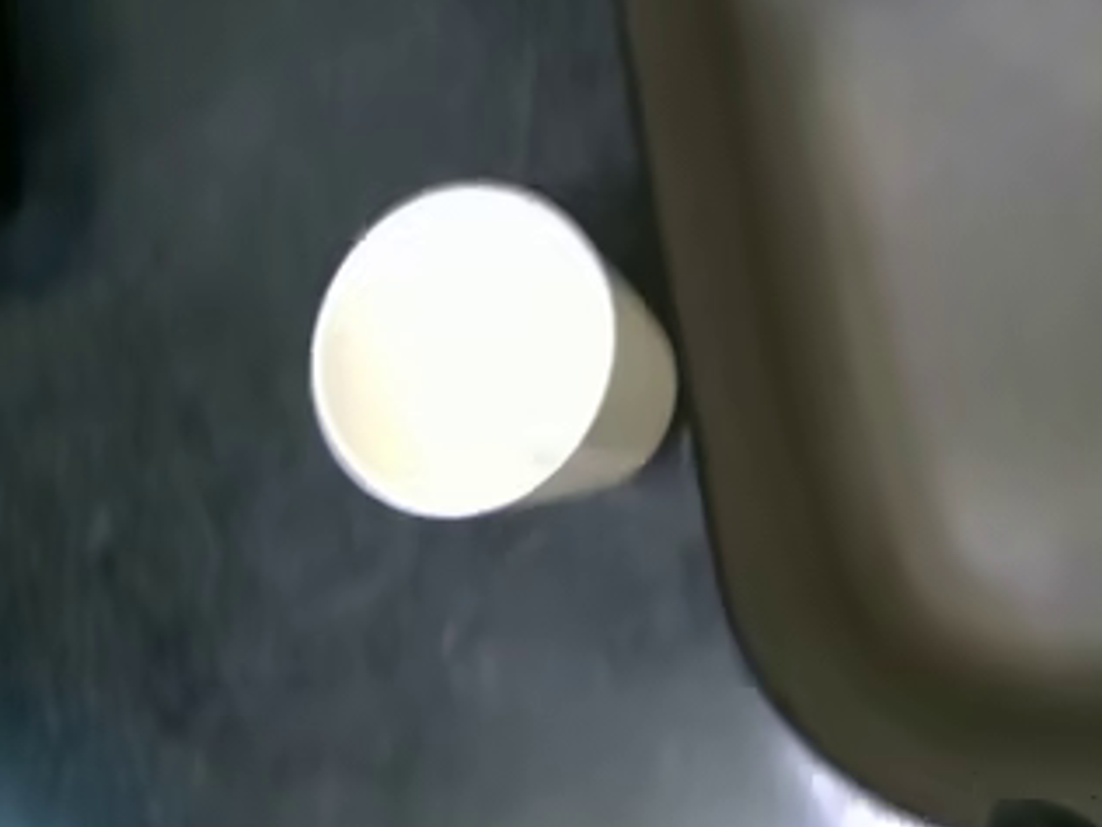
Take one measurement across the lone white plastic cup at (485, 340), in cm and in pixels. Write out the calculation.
Real span ≈ 7.6 cm
Opposite edges: (453, 182), (519, 504)
Span in the image = √((519 − 453)² + (504 − 182)²) = 329 px
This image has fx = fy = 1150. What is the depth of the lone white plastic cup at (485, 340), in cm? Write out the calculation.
Distance = focal length × real span / span in the image = 1150 × 7.6 / 329 = 26.6 cm
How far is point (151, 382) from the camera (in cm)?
41.6
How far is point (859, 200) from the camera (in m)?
0.462
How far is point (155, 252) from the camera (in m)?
0.419
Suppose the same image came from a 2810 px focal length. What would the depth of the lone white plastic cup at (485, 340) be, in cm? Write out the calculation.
Distance = focal length × real span / span in the image = 2810 × 7.6 / 329 = 64.9 cm
